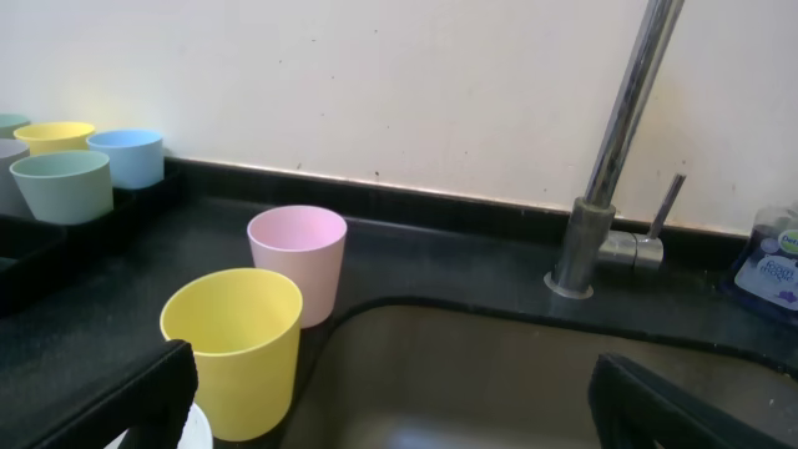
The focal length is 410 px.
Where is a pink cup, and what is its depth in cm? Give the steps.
Position in the image: (301, 261)
Edges: (254, 259), (339, 271)
Apparent size = √((339 - 254)² + (271 - 259)²) = 86 px
Actual size ≈ 6.5 cm
Distance from the camera = focal length × actual size / apparent size = 410 × 6.5 / 86 = 31.0 cm
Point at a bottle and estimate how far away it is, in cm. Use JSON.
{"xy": [773, 267], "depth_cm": 39.1}
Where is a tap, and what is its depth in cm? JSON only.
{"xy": [611, 164], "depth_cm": 35.3}
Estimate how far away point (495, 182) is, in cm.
47.3
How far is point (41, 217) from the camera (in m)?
0.378
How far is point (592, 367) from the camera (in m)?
0.097
